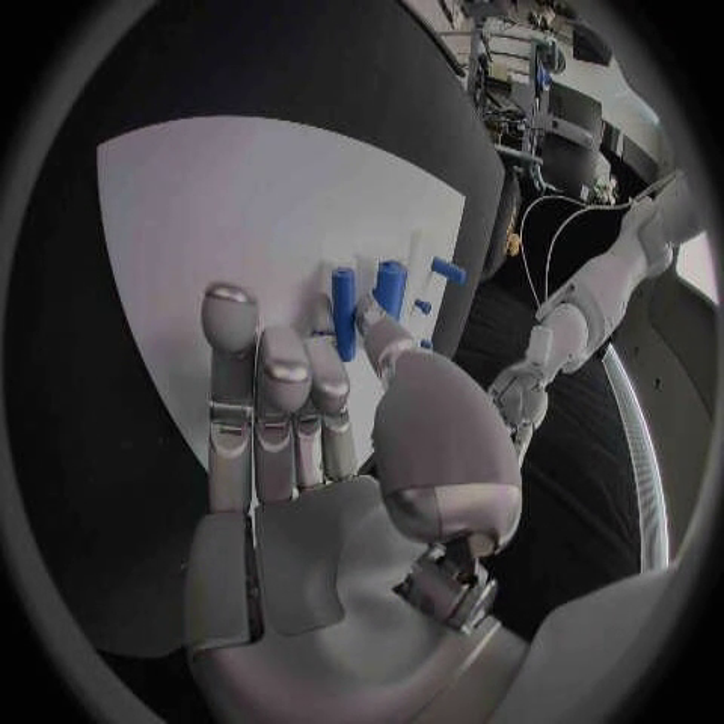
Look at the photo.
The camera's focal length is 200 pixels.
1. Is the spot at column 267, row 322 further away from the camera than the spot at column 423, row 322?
No.
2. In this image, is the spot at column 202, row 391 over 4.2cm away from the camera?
Yes.
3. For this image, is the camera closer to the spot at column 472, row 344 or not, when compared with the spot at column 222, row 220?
No.
